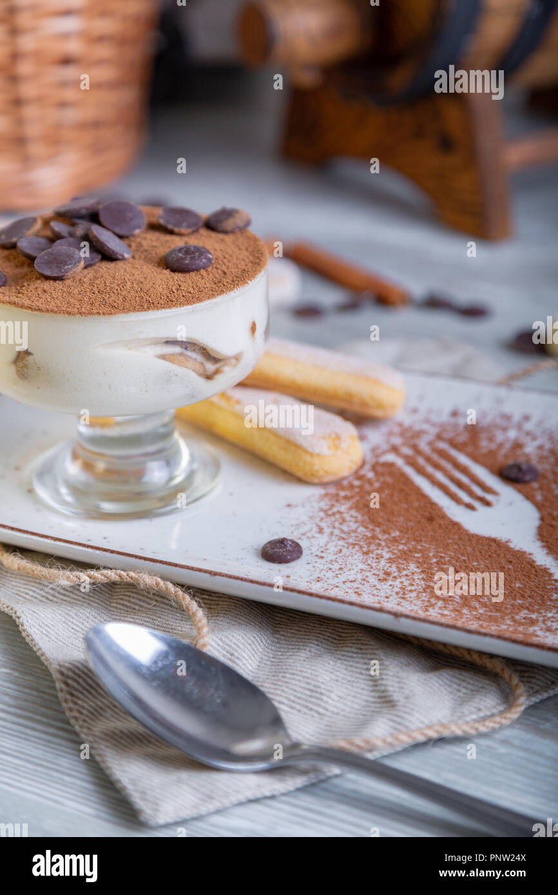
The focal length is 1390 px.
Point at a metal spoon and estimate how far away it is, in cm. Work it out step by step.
Pixel: (239, 718)
Edge pixels: (85, 651), (529, 833)
Size in pixels = sqrt((529 - 85)^2 + (833 - 651)^2) = 480 px
True size: about 13.9 cm
Depth = focal length * true size / size in pixels = 1390 * 13.9 / 480 = 40.3 cm
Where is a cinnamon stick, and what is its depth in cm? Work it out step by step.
Pixel: (345, 272)
Edge pixels: (284, 245), (408, 301)
Size in pixels = sqrt((408 - 284)^2 + (301 - 245)^2) = 136 px
True size: about 7.0 cm
Depth = focal length * true size / size in pixels = 1390 * 7.0 / 136 = 71.5 cm
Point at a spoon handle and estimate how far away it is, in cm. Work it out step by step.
Pixel: (425, 789)
Edge pixels: (302, 745), (531, 829)
Size in pixels = sqrt((531 - 302)^2 + (829 - 745)^2) = 244 px
True size: about 6.6 cm
Depth = focal length * true size / size in pixels = 1390 * 6.6 / 244 = 37.6 cm
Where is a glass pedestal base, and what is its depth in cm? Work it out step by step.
Pixel: (125, 468)
Edge pixels: (32, 475), (217, 461)
Size in pixels = sqrt((217 - 32)^2 + (475 - 461)^2) = 186 px
True size: about 6.6 cm
Depth = focal length * true size / size in pixels = 1390 * 6.6 / 186 = 49.3 cm
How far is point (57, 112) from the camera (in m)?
0.726
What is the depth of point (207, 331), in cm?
44.8
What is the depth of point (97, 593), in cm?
46.1
